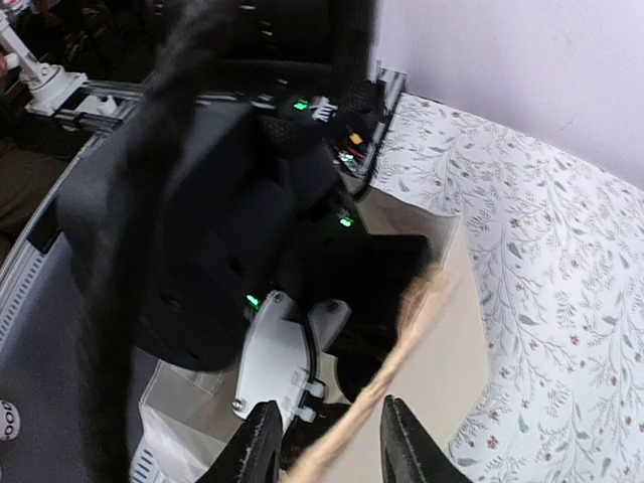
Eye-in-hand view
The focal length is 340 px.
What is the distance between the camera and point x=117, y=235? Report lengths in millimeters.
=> 63
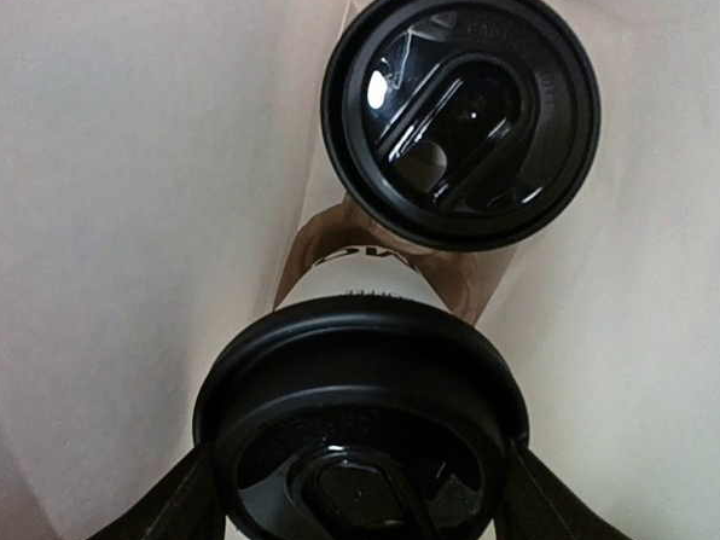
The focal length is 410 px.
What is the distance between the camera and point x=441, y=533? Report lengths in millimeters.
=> 82
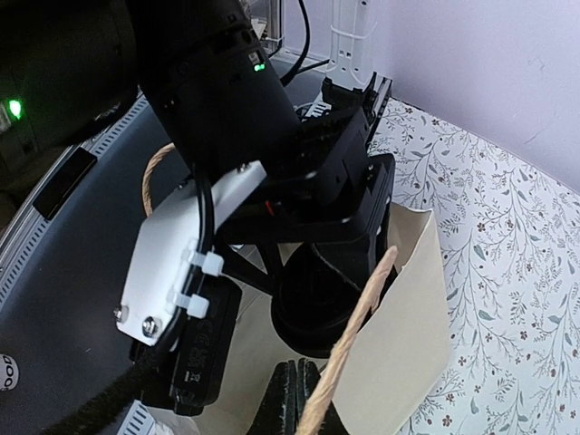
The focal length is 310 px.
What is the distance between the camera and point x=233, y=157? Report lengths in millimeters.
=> 117
